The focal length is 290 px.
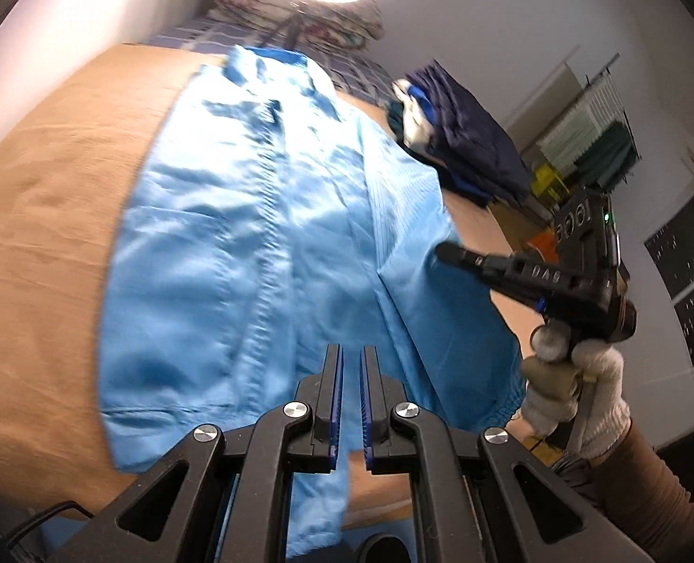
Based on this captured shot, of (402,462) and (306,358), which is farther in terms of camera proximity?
(306,358)

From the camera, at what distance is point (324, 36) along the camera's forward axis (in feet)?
2.94

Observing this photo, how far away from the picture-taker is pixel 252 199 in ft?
0.88

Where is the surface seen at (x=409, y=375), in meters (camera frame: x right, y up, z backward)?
(0.059, -0.089, -0.260)

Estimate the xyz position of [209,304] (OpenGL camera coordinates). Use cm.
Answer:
(-10.3, -1.7, -19.9)

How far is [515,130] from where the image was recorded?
6.191ft

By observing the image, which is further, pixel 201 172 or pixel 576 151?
pixel 576 151

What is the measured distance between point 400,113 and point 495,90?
1.70 meters

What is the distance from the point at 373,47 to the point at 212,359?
185.6cm

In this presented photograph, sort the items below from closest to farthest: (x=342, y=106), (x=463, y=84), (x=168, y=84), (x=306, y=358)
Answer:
1. (x=306, y=358)
2. (x=168, y=84)
3. (x=342, y=106)
4. (x=463, y=84)

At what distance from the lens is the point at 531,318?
1.594 ft

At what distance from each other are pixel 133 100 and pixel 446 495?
0.50 meters

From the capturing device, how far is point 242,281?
22.4cm

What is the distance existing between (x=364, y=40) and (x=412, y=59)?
65.6 centimetres

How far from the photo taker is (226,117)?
328 millimetres

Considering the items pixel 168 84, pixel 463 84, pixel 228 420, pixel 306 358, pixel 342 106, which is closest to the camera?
pixel 228 420

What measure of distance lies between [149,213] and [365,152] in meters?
0.37

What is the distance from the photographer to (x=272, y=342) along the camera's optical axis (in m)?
0.20

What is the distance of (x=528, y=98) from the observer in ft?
5.27

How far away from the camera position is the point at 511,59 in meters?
1.33

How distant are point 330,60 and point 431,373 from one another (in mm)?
1133

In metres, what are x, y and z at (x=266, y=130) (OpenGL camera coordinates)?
(-0.108, 0.202, -0.340)

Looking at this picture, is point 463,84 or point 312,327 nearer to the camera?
point 312,327
